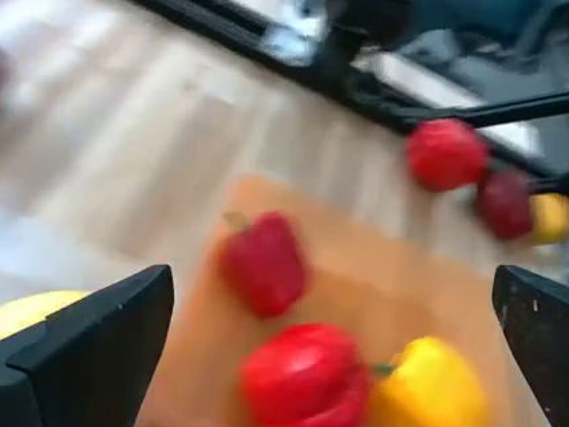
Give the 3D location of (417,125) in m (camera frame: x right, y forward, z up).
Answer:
(0.169, 0.546, 0.113)

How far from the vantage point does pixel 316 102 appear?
53.5cm

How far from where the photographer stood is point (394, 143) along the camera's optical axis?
21.48 inches

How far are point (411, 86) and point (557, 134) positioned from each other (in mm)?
219

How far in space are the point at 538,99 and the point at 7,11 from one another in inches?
22.70

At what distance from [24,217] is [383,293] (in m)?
0.306

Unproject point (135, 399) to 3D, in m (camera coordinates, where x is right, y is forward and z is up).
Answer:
(-0.030, 0.089, -0.038)

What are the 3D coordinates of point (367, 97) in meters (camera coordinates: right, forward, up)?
(0.106, 0.545, 0.147)

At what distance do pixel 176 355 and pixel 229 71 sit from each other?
332 mm

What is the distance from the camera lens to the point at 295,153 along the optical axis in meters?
0.471

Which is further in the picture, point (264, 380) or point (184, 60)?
point (184, 60)

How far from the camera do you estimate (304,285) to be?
32.5 cm

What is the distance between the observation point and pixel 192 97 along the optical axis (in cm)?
46.3

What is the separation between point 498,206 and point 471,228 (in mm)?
40

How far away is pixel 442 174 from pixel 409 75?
0.213 meters

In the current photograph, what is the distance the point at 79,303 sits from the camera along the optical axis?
0.278 ft

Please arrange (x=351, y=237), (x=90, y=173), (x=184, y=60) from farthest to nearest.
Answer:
1. (x=184, y=60)
2. (x=351, y=237)
3. (x=90, y=173)

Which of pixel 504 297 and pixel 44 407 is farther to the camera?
pixel 504 297

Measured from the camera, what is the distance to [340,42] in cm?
49.8

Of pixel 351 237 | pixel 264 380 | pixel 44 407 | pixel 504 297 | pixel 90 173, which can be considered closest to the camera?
pixel 44 407

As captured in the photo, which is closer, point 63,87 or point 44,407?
point 44,407

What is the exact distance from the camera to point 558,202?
517 millimetres

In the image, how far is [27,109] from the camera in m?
0.380
